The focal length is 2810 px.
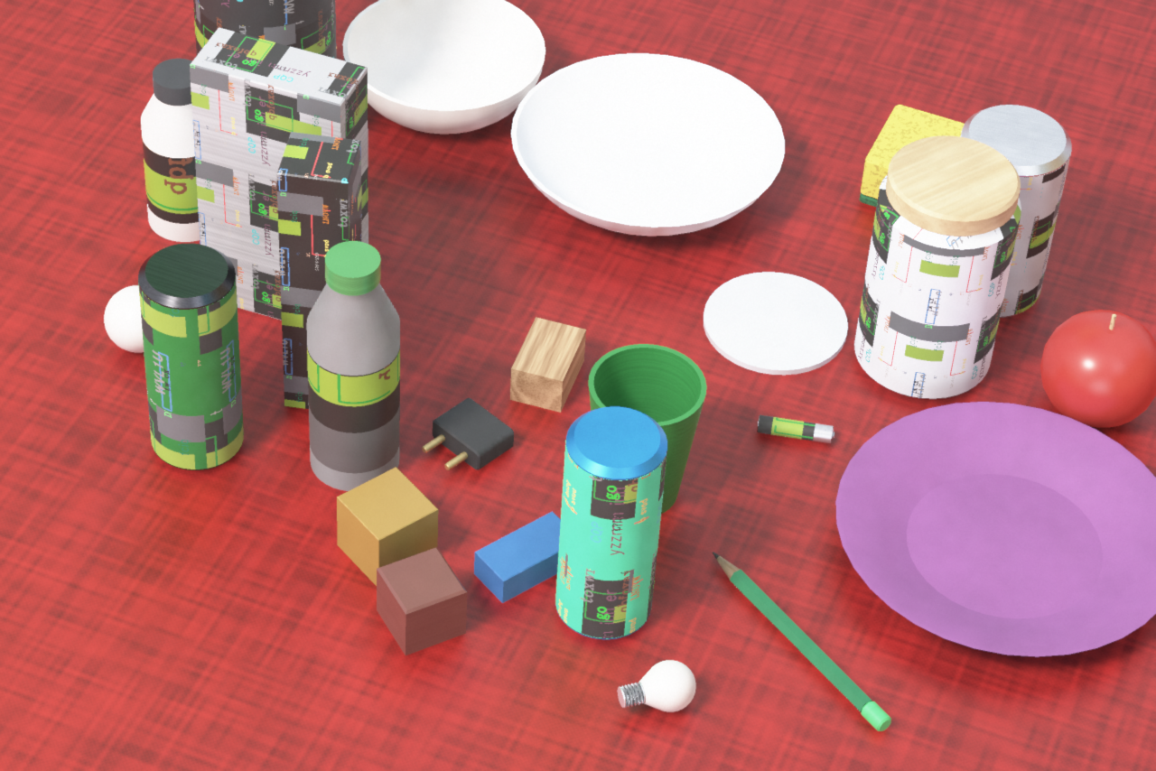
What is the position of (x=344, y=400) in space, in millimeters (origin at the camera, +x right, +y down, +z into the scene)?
(-129, 8, 1555)

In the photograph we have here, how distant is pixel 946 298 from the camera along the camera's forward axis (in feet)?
5.310

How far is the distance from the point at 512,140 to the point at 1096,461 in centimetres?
42.4

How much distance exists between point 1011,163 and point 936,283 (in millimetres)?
84

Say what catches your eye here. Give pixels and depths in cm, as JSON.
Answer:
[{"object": "block", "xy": [520, 558], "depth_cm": 154.9}, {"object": "bowl", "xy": [647, 143], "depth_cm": 183.8}]

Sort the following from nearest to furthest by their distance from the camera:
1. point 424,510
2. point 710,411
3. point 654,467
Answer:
point 654,467, point 424,510, point 710,411

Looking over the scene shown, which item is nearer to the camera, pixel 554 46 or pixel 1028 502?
pixel 1028 502

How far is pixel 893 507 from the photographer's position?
5.266 feet

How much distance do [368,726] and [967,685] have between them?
0.325 meters

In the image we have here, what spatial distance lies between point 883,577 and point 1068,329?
8.06 inches

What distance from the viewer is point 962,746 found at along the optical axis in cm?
149.3

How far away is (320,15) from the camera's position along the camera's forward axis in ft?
5.670

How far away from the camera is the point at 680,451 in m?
1.565

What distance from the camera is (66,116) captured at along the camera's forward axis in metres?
1.835

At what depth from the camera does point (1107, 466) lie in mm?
1626

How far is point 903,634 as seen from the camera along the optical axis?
5.077 feet

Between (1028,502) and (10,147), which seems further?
(10,147)

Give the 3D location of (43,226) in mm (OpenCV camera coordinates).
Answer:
(-334, -100, 1757)
